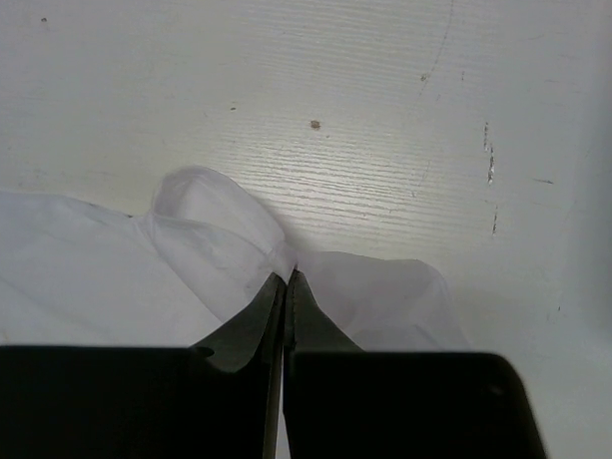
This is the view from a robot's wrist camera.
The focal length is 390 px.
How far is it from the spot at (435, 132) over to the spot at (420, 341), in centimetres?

approx. 13.0cm

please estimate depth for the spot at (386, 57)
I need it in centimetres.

approx. 24.6cm

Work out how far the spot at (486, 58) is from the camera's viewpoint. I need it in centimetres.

approx. 24.0cm

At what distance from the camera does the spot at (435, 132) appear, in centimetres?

approx. 24.2cm

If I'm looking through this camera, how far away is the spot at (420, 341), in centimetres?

approx. 23.8cm

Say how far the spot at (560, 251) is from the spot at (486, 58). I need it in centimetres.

approx. 12.6cm

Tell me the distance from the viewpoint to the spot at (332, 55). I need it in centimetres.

approx. 25.0cm

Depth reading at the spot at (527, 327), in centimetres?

approx. 23.5cm

